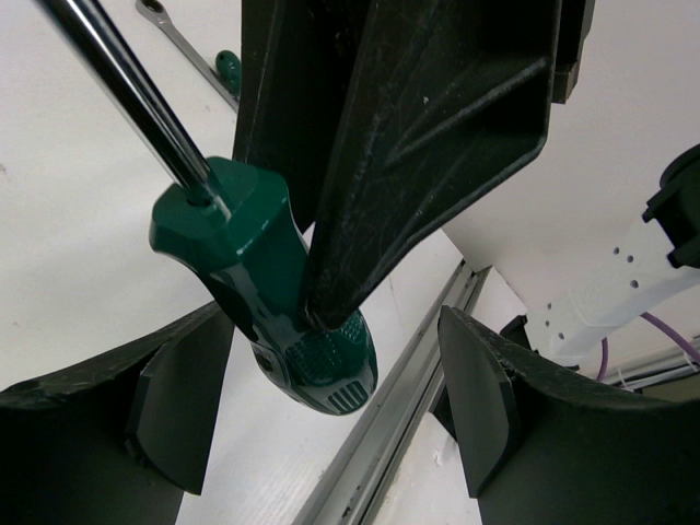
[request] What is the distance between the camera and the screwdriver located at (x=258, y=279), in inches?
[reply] The depth is 3.0 inches.
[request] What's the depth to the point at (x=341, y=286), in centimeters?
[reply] Its depth is about 8.8 centimeters.
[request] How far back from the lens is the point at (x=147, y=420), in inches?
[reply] Around 3.5 inches.
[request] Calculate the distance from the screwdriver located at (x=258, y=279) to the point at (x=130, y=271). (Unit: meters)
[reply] About 0.348 meters.
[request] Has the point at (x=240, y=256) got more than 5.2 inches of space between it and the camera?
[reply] no
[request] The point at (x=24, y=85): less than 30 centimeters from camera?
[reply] no
